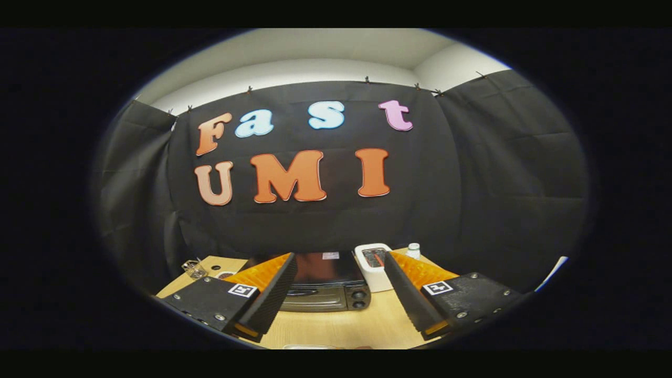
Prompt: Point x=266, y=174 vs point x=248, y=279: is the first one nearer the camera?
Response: No

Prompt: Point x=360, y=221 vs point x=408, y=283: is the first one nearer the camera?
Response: No

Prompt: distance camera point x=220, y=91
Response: The camera is 0.791m from point x=220, y=91.

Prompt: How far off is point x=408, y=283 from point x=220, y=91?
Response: I get 1.517m.

